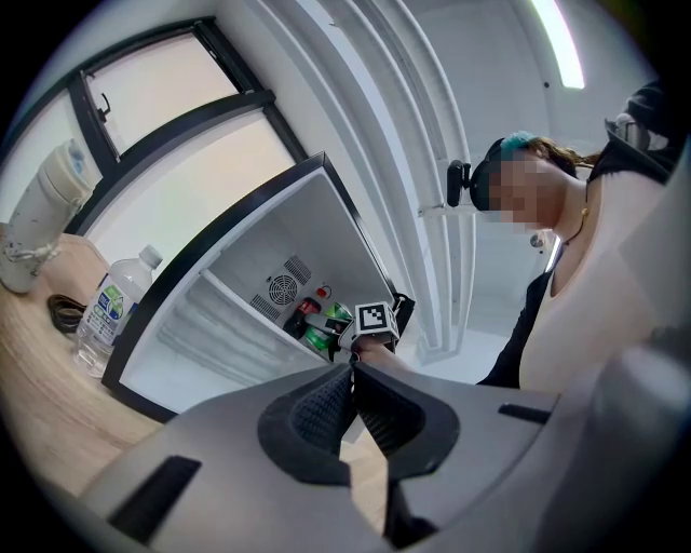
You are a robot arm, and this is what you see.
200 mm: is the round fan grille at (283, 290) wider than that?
no
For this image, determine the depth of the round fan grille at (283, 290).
0.414 m
